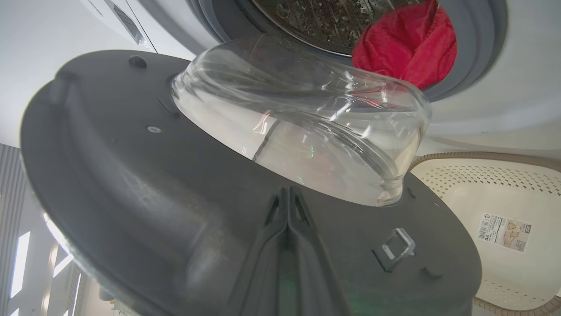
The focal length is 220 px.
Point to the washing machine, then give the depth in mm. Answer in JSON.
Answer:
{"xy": [482, 109], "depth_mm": 276}

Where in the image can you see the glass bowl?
(297,131)

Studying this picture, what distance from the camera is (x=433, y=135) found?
39.2cm

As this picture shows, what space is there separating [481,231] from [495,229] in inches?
1.11

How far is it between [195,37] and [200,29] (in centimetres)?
2.1

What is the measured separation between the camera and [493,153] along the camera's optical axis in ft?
1.149

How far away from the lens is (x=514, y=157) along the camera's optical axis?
330 millimetres

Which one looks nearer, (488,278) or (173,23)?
(173,23)

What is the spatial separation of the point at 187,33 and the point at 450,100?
38.7 cm

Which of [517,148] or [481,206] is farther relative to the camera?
[481,206]

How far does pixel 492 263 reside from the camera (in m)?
0.375

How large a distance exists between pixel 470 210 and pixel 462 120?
18.1 centimetres

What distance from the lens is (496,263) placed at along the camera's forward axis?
0.376 meters

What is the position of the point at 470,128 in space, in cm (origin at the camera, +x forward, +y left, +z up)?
(31.9, -29.3, 6.9)

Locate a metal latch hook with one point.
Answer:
(396, 248)

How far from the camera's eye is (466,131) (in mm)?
329

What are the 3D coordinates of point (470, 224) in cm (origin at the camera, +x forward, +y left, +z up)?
(38.5, -35.2, -9.4)

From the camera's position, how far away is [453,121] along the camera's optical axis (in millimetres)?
329

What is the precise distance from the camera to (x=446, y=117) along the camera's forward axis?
33.0 cm
